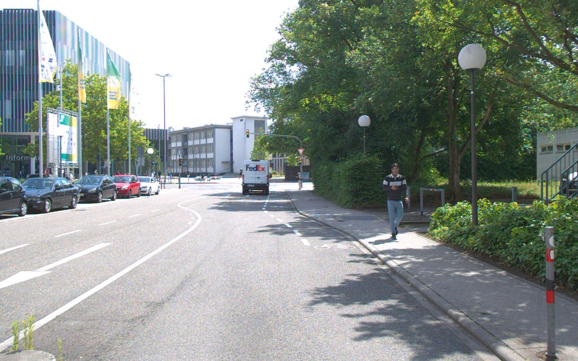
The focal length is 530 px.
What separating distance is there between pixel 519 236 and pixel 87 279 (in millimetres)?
6647

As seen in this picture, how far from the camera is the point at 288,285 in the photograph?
7.41m

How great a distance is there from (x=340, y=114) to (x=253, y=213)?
43.1 ft

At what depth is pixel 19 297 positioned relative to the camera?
21.4 feet

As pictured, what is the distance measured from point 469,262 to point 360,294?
2871mm

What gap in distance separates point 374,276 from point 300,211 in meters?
13.7

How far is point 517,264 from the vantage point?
8.13 meters

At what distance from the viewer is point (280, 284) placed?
24.5ft

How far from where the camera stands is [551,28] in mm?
7583

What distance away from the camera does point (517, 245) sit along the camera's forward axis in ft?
26.8

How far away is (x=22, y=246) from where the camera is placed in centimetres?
1135

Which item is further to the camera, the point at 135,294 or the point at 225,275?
the point at 225,275

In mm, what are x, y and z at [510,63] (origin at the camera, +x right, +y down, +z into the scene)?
(8084, -4069, 19293)

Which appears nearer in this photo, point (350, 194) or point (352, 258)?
point (352, 258)

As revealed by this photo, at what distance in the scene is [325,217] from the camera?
60.2ft

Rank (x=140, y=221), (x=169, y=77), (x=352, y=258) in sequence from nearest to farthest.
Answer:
(x=352, y=258) < (x=140, y=221) < (x=169, y=77)

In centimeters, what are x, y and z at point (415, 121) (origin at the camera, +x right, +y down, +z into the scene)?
(500, -223, 2087)

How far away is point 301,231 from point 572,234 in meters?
8.11

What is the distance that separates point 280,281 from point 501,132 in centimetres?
1971

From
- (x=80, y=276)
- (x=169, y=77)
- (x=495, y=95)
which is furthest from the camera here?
(x=169, y=77)

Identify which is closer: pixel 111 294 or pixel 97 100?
pixel 111 294

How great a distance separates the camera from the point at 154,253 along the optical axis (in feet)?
33.8

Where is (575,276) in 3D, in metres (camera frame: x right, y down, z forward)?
(3.54, 1.13, 6.58)
